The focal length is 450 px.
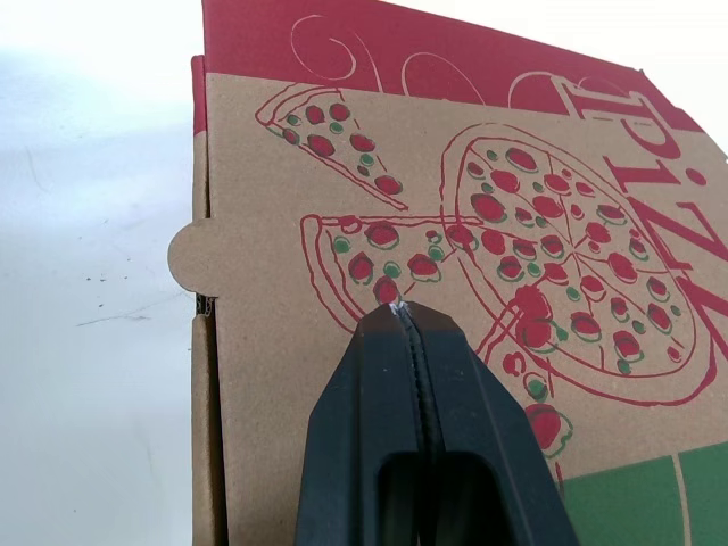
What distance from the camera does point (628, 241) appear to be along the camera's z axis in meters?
0.148

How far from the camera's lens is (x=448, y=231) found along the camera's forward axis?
0.419ft

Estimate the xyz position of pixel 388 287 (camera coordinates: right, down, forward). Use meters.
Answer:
(0.006, 0.003, 0.111)

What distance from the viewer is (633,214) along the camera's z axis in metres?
0.161

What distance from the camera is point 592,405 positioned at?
0.107 meters

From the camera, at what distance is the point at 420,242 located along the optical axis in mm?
123

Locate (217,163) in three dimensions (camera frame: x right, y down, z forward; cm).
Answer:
(-3.8, -2.8, 11.5)

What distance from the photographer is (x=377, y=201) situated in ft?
0.413

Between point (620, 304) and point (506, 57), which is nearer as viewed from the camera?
point (620, 304)

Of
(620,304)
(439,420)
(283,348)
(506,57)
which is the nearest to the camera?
(439,420)

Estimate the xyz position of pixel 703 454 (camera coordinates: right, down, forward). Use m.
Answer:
(0.085, 0.046, 0.112)

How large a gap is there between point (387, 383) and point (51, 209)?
0.739 feet

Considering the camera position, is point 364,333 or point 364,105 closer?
point 364,333

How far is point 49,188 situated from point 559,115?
246 millimetres

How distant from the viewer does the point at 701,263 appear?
0.516 feet

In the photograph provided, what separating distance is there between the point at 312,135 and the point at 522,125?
8.8 cm

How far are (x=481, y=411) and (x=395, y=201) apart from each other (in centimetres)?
7.6

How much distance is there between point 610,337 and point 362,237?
2.82 inches

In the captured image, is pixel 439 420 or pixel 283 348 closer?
pixel 439 420

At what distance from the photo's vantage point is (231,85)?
129 millimetres

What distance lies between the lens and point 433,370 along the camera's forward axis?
0.069 m

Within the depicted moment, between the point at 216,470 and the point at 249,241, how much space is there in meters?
0.051

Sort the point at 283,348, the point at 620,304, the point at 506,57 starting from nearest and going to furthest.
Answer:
the point at 283,348 < the point at 620,304 < the point at 506,57
